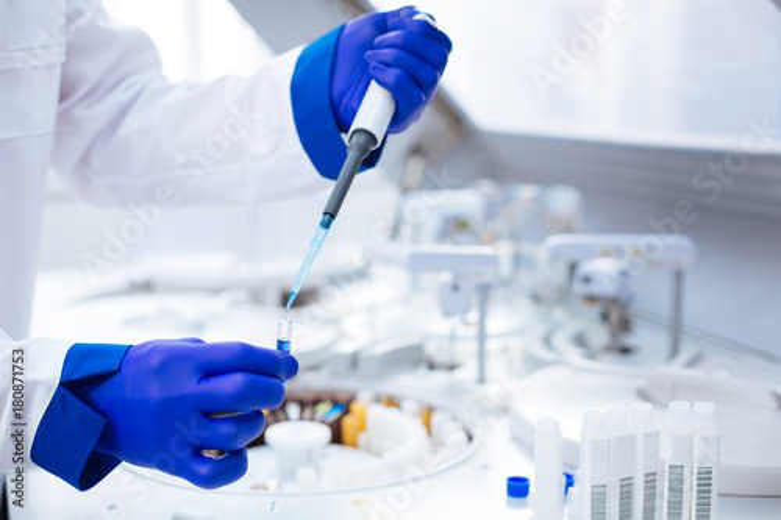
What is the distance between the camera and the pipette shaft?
That's 3.6 ft.
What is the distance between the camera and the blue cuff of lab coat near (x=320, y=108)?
That's 4.1 ft.
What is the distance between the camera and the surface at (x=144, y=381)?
That's 3.2 ft.
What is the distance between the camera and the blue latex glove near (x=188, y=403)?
That's 3.1 ft.
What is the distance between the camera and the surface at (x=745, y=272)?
That's 5.5 ft.
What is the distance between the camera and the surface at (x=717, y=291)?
That's 5.7 ft.
